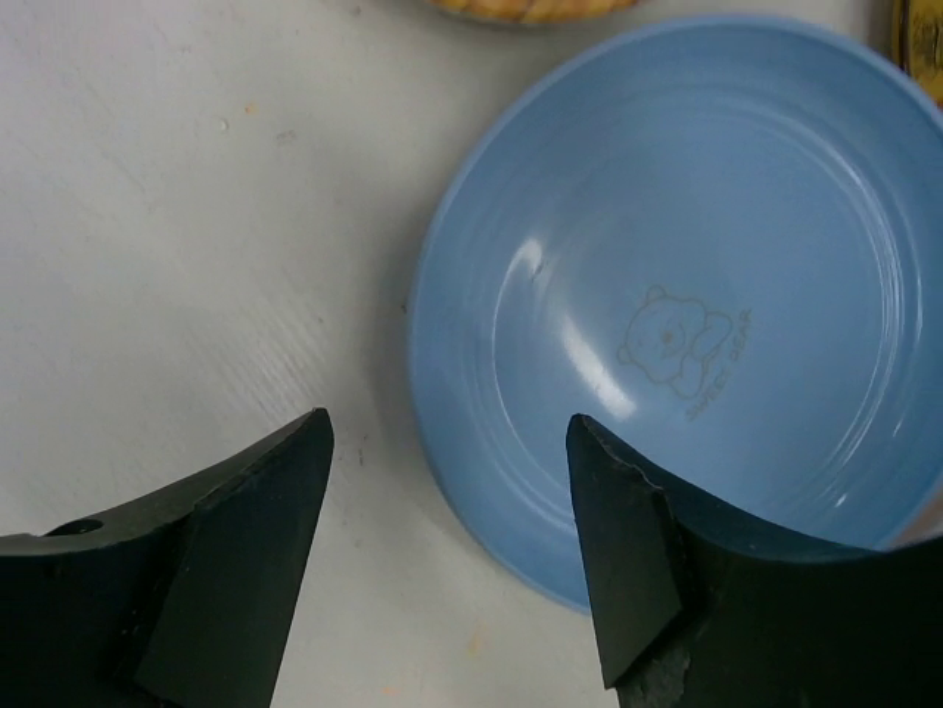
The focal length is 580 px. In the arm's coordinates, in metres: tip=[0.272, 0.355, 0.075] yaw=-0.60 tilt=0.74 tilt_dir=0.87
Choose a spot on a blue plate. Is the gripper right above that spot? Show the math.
Blue plate: pixel (693, 280)
Spot straight below the gripper: (441, 397)
Error right in the image ≈ 0.091 m
Error up in the image ≈ 0.038 m
Image right, in the arm's axes = (cos(yaw), sin(yaw)) = (cos(-0.60), sin(-0.60)) = (0.825, -0.565)
Image up, in the arm's axes = (-sin(yaw), cos(yaw)) = (0.565, 0.825)
Move = error right × image right + error up × image up = 0.091 × (0.825, -0.565) + 0.038 × (0.565, 0.825) = (0.097, -0.020) m
New position = tip + move = (0.272, 0.355) + (0.097, -0.020) = (0.369, 0.335) m
Length of the move = √(0.097² + (-0.020)²) = 0.099 m
Lined up (within 0.02 m)? 0.099 ≥ 0.02, so no
